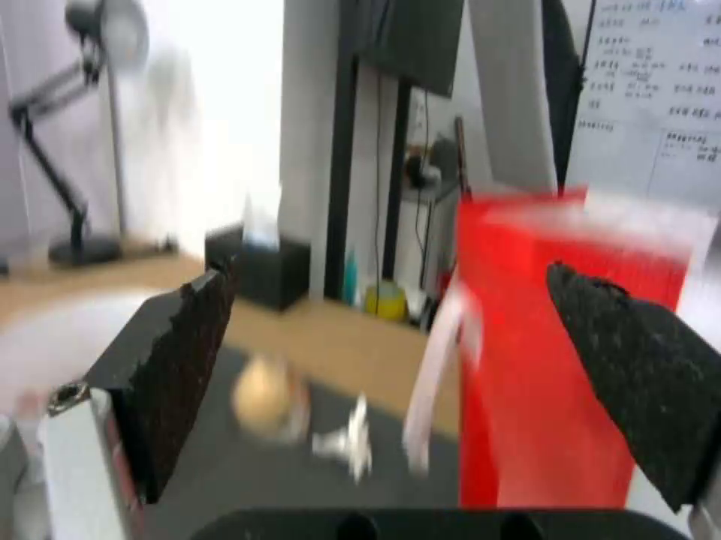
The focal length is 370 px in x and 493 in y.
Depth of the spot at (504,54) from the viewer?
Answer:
About 1.492 meters.
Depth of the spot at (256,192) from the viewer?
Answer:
About 0.775 meters.
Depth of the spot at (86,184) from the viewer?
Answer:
About 1.020 meters.
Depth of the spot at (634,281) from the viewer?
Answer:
About 0.117 meters.
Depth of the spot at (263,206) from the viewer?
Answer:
About 0.773 meters.
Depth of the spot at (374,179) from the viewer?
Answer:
About 1.276 meters.
